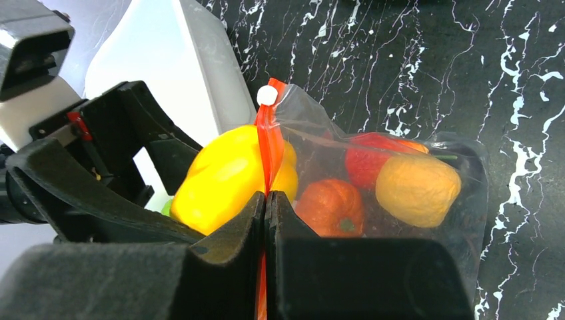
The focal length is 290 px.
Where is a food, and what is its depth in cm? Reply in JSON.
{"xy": [418, 181], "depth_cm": 23.5}
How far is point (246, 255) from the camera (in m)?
0.081
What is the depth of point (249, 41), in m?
0.530
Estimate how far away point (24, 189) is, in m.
0.139
